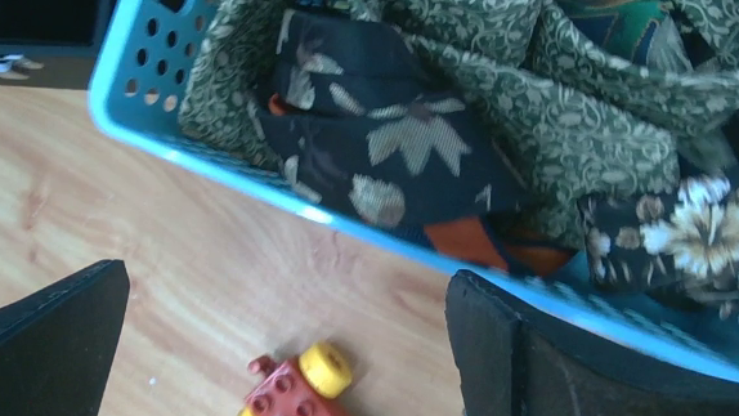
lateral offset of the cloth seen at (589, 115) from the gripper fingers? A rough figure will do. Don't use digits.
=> ten centimetres to the right
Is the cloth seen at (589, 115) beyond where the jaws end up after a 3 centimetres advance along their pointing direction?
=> yes
